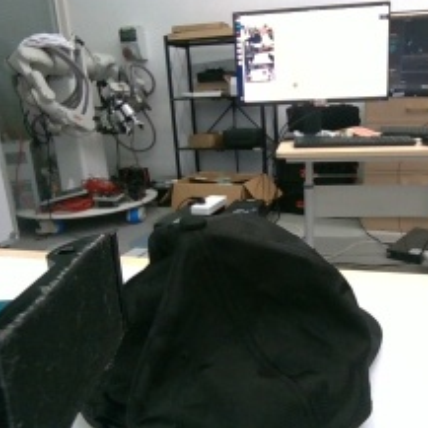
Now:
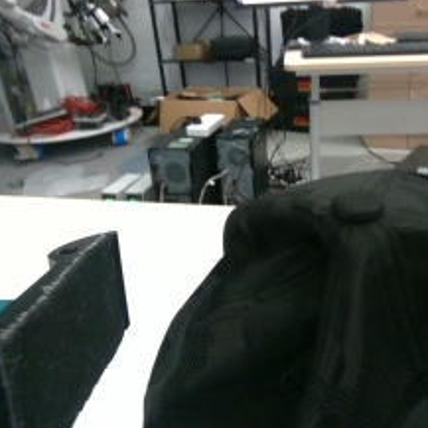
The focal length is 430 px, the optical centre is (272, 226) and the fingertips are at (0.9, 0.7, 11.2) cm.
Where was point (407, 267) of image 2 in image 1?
[218, 257]
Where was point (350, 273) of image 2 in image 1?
[179, 255]
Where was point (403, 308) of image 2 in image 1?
[221, 283]
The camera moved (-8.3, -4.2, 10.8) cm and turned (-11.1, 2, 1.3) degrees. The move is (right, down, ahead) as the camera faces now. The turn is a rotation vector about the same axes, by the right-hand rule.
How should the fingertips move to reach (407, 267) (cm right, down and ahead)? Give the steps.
Same point in image 1: (218, 257)
Lens distortion: small
With the camera's turn undone = (218, 257) rotated by (11.1, -2, -1.3) degrees = (202, 175)
Parallax in x = 202 - 407 = -205 px
Pixels from centre = 202 - 272 = -70 px
Depth = (focal length · move right - pixels from centre · move ahead) / parallax = (430 · (-8.3) - (-70) · 10.8) / (-205) = (-3569 - (-756)) / (-205) = -2813 / (-205) = 13.7 cm
Right of the camera = (x - centre x) · depth / focal length = (407 - 272) · 13.7 / 430 = 4.3 cm
Down from the camera = (y - centre y) · depth / focal length = (267 - 226) · 13.7 / 430 = 1.3 cm
Offset = (right, down, depth) - fingertips = (4.3, 1.3, 13.7) - (0.9, 0.7, 11.2) = (3.4, 0.6, 2.5) cm
Would closing now pinch that exact spot? no
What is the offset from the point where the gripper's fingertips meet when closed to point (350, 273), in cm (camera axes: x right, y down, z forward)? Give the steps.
Same point in image 1: (179, 255)
Lens distortion: small
With the camera's turn undone = (179, 255) rotated by (11.1, -2, -1.3) degrees = (162, 174)
Parallax in x = 162 - 350 = -188 px
Pixels from centre = 162 - 272 = -110 px
Depth = (focal length · move right - pixels from centre · move ahead) / parallax = (430 · (-8.3) - (-110) · 10.8) / (-188) = (-3569 - (-1188)) / (-188) = -2381 / (-188) = 12.7 cm
Right of the camera = (x - centre x) · depth / focal length = (350 - 272) · 12.7 / 430 = 2.3 cm
Down from the camera = (y - centre y) · depth / focal length = (273 - 226) · 12.7 / 430 = 1.4 cm
Offset = (right, down, depth) - fingertips = (2.3, 1.4, 12.7) - (0.9, 0.7, 11.2) = (1.4, 0.7, 1.5) cm
Would closing now pinch that exact spot? maybe
